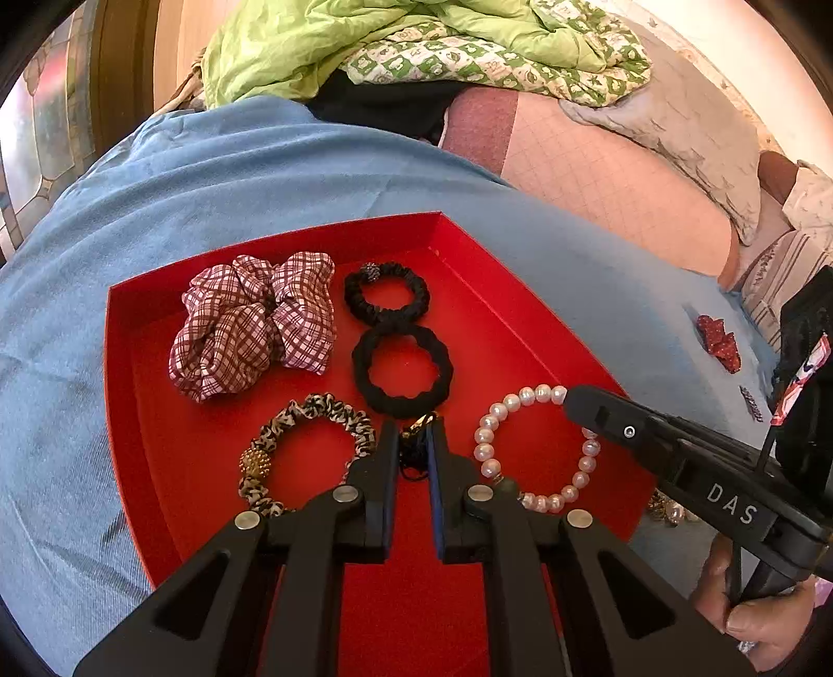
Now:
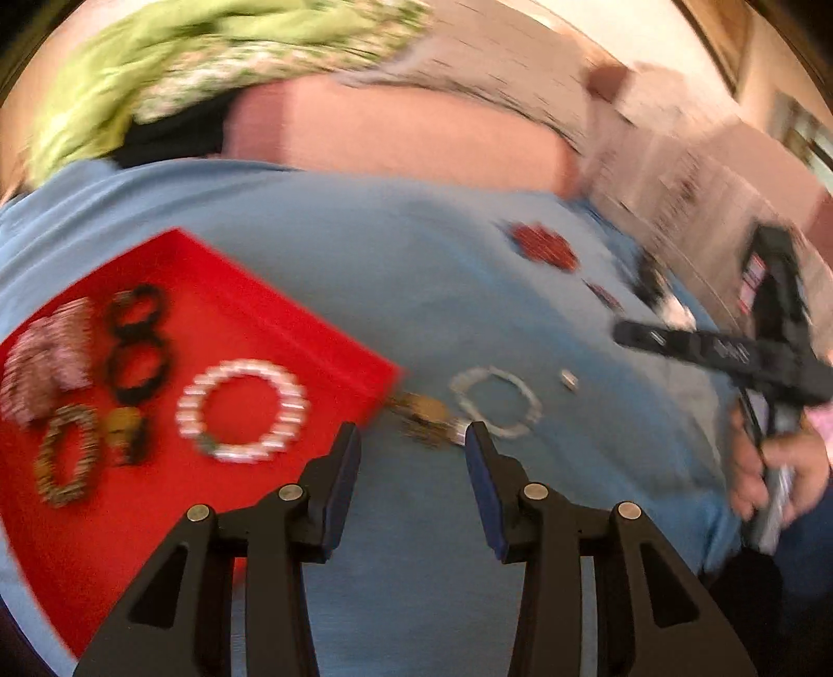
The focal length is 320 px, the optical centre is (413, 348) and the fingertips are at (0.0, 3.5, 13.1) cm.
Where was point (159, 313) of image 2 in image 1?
[425, 306]
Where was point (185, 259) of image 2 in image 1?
[440, 249]
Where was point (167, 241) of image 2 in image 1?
[427, 223]
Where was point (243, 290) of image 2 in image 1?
[516, 307]
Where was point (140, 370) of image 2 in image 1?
[403, 372]
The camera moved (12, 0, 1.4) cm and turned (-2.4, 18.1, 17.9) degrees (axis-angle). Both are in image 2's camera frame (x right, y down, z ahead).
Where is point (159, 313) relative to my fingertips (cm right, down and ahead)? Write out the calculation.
Match in image 1: (425, 306)
Lens distortion: too large to triangulate
Depth ~ 17.7 cm
Right of the camera ~ -18.5 cm
Down from the camera ~ -2.5 cm
From the fingertips = (right, down, depth) - fingertips = (-18.5, -2.5, 17.7) - (0.0, 3.5, 13.1) = (-18.5, -6.0, 4.6) cm
If I closed now, would that point be between the fingertips? no
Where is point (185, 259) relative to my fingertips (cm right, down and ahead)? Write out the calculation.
Match in image 1: (440, 249)
Lens distortion: too large to triangulate
Depth ~ 22.3 cm
Right of the camera ~ -20.4 cm
Down from the camera ~ -7.9 cm
From the fingertips = (right, down, depth) - fingertips = (-20.4, -7.9, 22.3) - (0.0, 3.5, 13.1) = (-20.4, -11.4, 9.2) cm
If I closed now, would that point be between the fingertips? no
